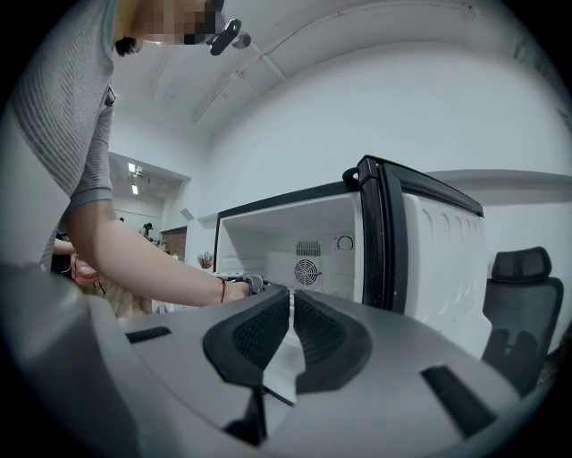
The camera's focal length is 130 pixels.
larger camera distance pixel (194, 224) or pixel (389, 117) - Pixel (194, 224)
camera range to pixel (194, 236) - 6.0 ft
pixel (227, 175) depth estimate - 4.8 ft
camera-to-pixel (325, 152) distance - 2.7 ft
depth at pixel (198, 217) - 6.1 ft
